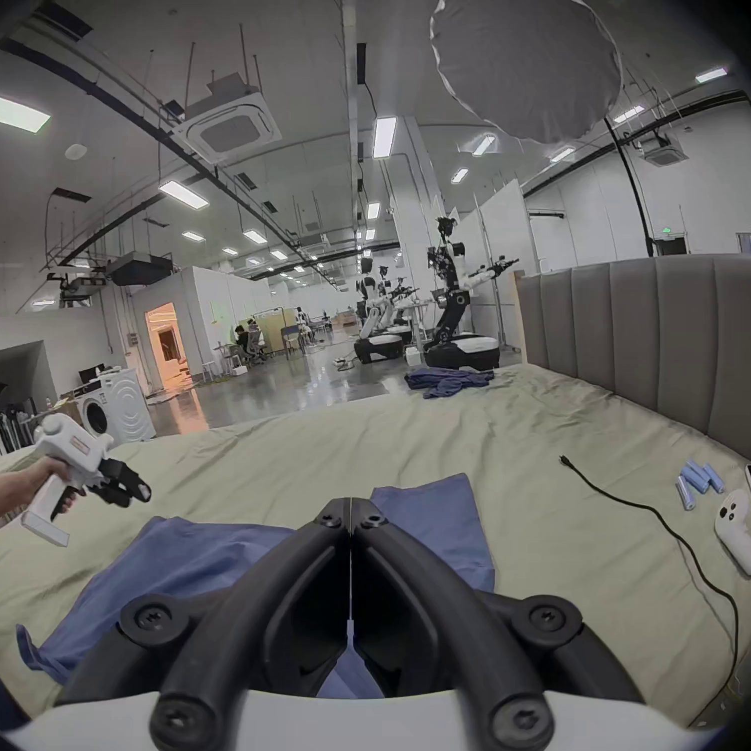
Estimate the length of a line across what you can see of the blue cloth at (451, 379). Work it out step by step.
Actual size ≈ 32.1 cm
Edges: (408, 384), (493, 376)
Size in the image = √((493 − 408)² + (384 − 376)²) = 85 px
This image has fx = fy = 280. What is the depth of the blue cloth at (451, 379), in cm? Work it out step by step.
Distance from the camera = focal length × actual size ÷ size in the image = 280 × 32.1 ÷ 85 = 105.7 cm
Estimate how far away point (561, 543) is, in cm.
26.3
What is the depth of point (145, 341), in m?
6.715
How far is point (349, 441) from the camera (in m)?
0.737
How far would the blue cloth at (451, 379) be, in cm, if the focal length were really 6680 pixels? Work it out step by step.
Distance from the camera = focal length × actual size ÷ size in the image = 6680 × 32.1 ÷ 85 = 2522.7 cm
